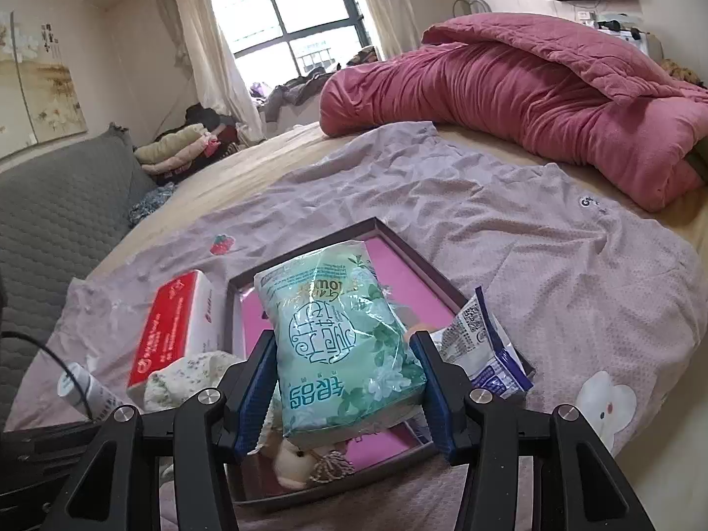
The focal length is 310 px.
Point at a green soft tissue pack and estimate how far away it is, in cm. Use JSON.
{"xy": [344, 340], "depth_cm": 10.3}
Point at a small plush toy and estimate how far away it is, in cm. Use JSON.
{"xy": [294, 458], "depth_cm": 16.4}
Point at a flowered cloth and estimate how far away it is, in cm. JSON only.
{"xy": [181, 377], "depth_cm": 15.2}
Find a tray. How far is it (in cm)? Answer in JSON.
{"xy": [419, 282], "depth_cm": 32.8}
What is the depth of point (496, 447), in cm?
5.4
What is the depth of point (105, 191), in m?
1.154
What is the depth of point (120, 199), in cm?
125.8
